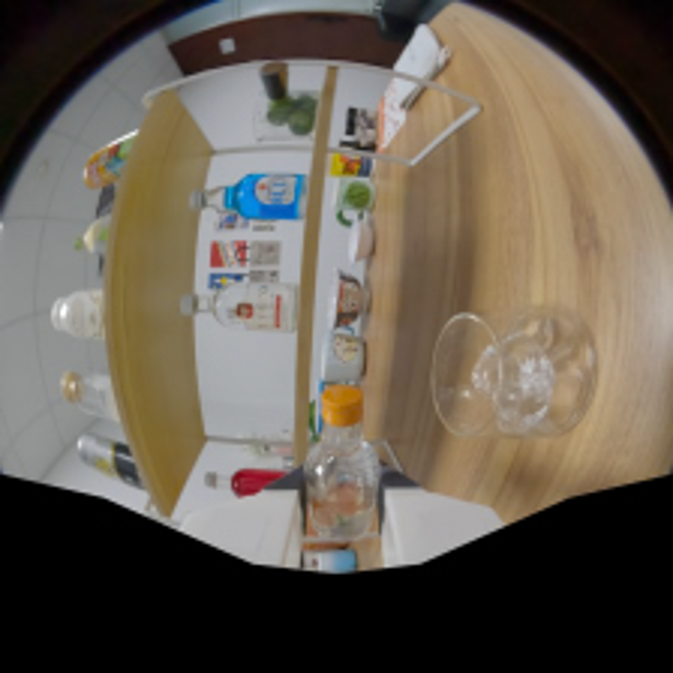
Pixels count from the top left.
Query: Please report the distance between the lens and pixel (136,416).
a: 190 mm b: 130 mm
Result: a
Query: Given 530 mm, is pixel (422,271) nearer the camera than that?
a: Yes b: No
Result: a
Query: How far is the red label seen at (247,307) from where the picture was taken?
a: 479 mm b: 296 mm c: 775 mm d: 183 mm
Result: d
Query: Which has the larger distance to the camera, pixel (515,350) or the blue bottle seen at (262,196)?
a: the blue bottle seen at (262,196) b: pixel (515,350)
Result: a
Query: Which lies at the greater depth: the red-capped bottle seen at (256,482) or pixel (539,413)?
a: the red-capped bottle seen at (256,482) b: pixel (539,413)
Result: a
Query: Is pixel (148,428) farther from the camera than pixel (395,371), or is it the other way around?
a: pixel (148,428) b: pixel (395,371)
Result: b
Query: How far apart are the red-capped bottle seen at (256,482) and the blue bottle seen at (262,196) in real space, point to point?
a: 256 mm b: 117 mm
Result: a
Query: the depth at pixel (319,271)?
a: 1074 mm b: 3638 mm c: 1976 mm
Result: c
